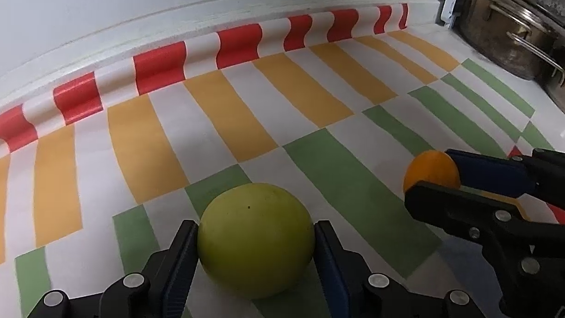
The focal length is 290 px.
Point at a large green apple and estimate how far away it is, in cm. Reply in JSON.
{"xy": [254, 235], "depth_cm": 9.8}
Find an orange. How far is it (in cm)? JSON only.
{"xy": [434, 166], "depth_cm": 11.8}
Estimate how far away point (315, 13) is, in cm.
26.8
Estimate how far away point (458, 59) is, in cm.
28.5
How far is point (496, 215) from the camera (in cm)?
7.5
